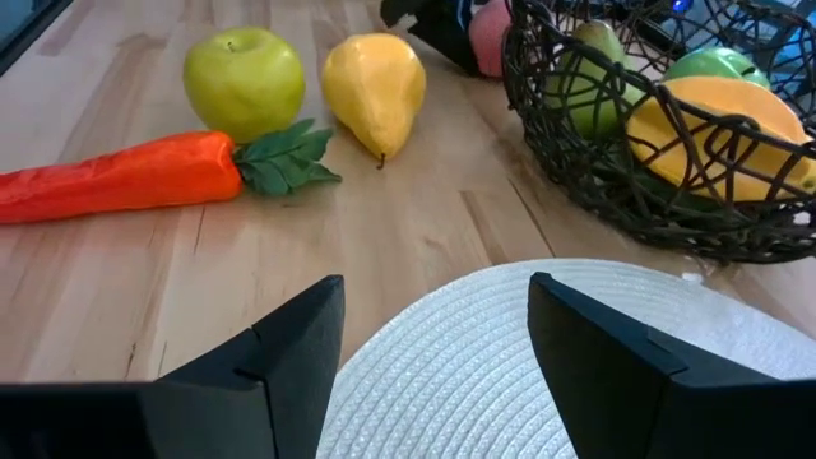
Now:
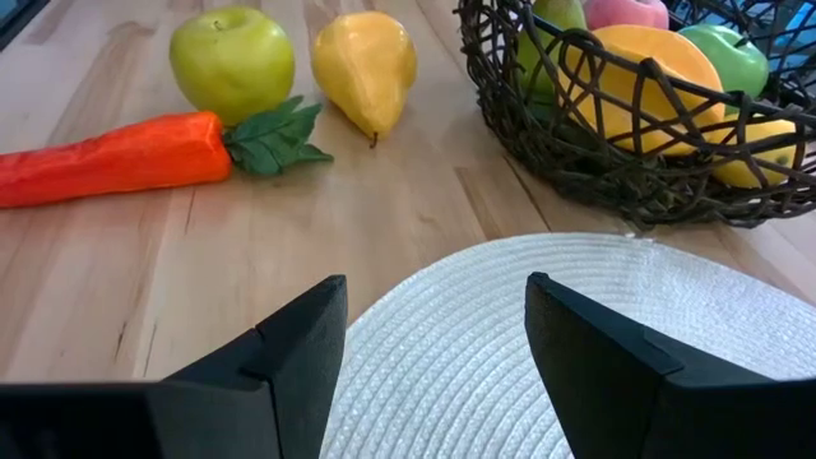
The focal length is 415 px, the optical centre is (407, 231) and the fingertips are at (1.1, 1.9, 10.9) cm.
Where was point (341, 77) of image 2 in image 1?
[350, 98]
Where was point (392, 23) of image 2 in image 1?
[402, 47]
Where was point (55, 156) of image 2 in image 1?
[69, 173]
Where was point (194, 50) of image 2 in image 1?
[207, 70]
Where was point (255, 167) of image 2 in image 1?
[265, 187]
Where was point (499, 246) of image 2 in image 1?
[504, 271]
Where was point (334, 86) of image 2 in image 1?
[343, 106]
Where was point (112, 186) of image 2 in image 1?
[124, 204]
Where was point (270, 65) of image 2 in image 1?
[281, 86]
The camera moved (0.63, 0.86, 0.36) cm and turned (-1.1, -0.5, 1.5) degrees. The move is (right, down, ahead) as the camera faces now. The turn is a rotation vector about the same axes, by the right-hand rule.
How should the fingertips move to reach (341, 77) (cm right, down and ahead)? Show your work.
In image 1: (350, 98)
Lens distortion: small
Corrected for the turn = (350, 98) rotated by (1.1, 0.5, -1.5) degrees = (350, 91)
Shift in y = 91 - 77 = 14 px
Pixels from centre = 91 - 231 = -140 px
Depth = (focal length * move down - pixels from centre * move ahead) / shift = (415 * 0.86 - (-140) * 0.36) / 14 = (356.9 - (-50.4)) / 14 = 407.3 / 14 = 29.1 cm
Right of the camera = (x - centre x) * depth / focal length = (341 - 407) * 29.1 / 415 = -4.6 cm
Down from the camera = (y - centre y) * depth / focal length = (77 - 231) * 29.1 / 415 = -10.8 cm
Offset = (right, down, depth) - fingertips = (-4.6, -10.8, 29.1) - (1.1, 1.9, 10.9) = (-5.7, -12.7, 18.2) cm
Is that point where the fingertips would close? no
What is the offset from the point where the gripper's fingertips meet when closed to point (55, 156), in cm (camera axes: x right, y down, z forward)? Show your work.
In image 1: (69, 173)
Lens distortion: small
Corrected for the turn = (69, 173) rotated by (1.1, 0.5, -1.5) degrees = (73, 174)
Shift in x = 73 - 55 = 18 px
Pixels from centre = 73 - 407 = -334 px
Depth = (focal length * move right - pixels from centre * move ahead) / shift = (415 * 0.63 - (-334) * 0.36) / 18 = (261.45 - (-120.24)) / 18 = 381.69 / 18 = 21.2 cm
Right of the camera ≈ -18.3 cm
Down from the camera ≈ -3.9 cm
Offset = (right, down, depth) - fingertips = (-18.3, -3.9, 21.2) - (1.1, 1.9, 10.9) = (-19.4, -5.8, 10.3) cm
Is that point where the fingertips would close? no
